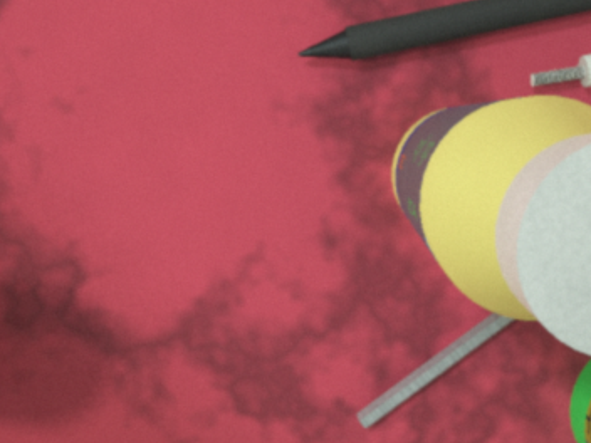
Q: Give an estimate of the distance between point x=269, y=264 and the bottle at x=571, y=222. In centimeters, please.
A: It's about 15.0 centimeters.
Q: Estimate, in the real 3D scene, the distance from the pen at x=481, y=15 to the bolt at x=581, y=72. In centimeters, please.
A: approx 3.7 centimeters
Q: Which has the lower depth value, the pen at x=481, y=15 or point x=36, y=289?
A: The pen at x=481, y=15 is closer to the camera.
